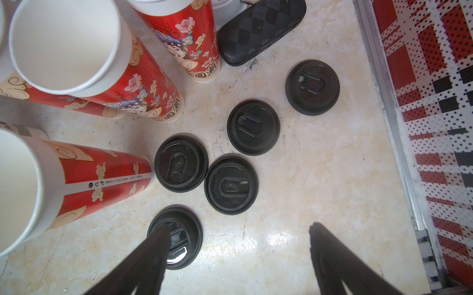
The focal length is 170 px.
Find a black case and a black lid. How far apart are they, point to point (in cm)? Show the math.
Black case: at (258, 27), depth ≈ 26.5 cm
Black lid: at (312, 83), depth ≈ 27.3 cm
Gap across the image ≈ 12.2 cm
Depth gap = 27.3 - 26.5 = 0.8 cm
Total distance = √(gap across the image² + depth gap²) = √(12.2² + 0.8²) = 12.2 cm
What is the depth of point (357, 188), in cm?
27.2
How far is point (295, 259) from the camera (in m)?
0.266
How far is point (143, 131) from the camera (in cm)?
29.2
